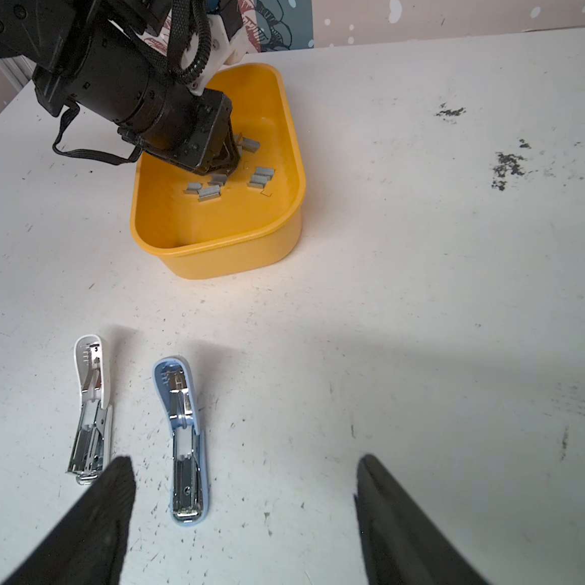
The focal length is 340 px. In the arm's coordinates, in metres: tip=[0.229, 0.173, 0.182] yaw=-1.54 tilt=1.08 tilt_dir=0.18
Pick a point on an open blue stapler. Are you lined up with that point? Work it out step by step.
Open blue stapler: pixel (187, 440)
Where the gripper would land if it went straight down: (308, 500)
Error right in the image: about -0.084 m
Error up in the image: about 0.038 m
Image right, in the arm's axes = (cos(yaw), sin(yaw)) = (cos(-1.54), sin(-1.54)) = (0.031, -1.000)
Image up, in the arm's axes = (-sin(yaw), cos(yaw)) = (1.000, 0.031)
Move = error right * image right + error up * image up = -0.084 * (0.031, -1.000) + 0.038 * (1.000, 0.031) = (0.035, 0.085) m
Goal = tip + move = (0.229, 0.173) + (0.035, 0.085) = (0.264, 0.258) m
Length of the move = sqrt(0.035^2 + 0.085^2) = 0.092 m
Lined up (within 0.02 m)? 0.092 >= 0.02, so no
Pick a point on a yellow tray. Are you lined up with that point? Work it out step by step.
Yellow tray: pixel (233, 257)
Where the gripper would land if it went straight down: (308, 500)
Error right in the image: about -0.042 m
Error up in the image: about 0.172 m
Image right, in the arm's axes = (cos(yaw), sin(yaw)) = (cos(-1.54), sin(-1.54)) = (0.031, -1.000)
Image up, in the arm's axes = (-sin(yaw), cos(yaw)) = (1.000, 0.031)
Move = error right * image right + error up * image up = -0.042 * (0.031, -1.000) + 0.172 * (1.000, 0.031) = (0.171, 0.047) m
Goal = tip + move = (0.229, 0.173) + (0.171, 0.047) = (0.400, 0.220) m
Length of the move = sqrt(0.171^2 + 0.047^2) = 0.177 m
Lined up (within 0.02 m)? 0.177 >= 0.02, so no
